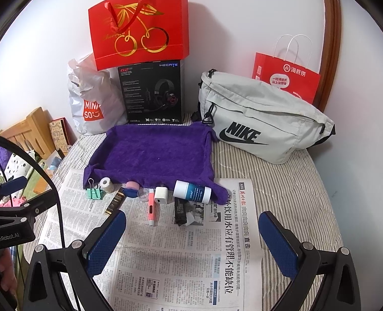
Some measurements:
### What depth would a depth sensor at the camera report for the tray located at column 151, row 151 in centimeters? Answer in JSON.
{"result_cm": 44.4}

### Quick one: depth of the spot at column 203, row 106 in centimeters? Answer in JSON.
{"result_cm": 44.7}

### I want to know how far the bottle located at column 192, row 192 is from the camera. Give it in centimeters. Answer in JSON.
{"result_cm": 30.6}

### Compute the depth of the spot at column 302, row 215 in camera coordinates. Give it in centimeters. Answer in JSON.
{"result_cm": 28.8}

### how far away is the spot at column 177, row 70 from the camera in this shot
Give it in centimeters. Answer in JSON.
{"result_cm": 42.1}

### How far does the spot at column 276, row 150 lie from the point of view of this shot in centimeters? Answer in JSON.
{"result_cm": 37.6}

